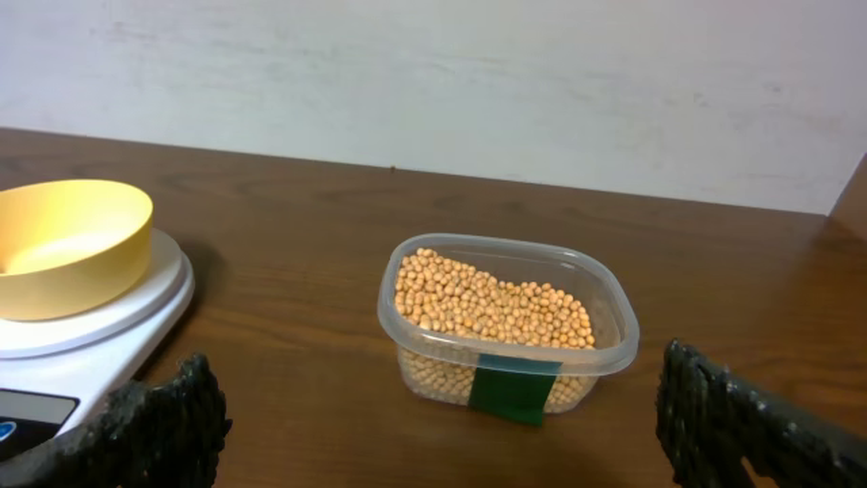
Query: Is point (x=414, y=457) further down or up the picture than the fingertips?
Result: down
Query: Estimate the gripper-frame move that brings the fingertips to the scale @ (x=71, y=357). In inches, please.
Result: left by 8.6 inches; down by 4.1 inches; forward by 5.5 inches
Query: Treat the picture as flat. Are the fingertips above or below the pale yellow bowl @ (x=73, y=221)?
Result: below
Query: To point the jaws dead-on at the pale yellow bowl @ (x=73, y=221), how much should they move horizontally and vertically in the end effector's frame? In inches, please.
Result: left by 10.4 inches; down by 1.9 inches
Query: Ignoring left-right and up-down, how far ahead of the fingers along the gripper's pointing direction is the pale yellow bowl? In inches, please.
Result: 8.9 inches
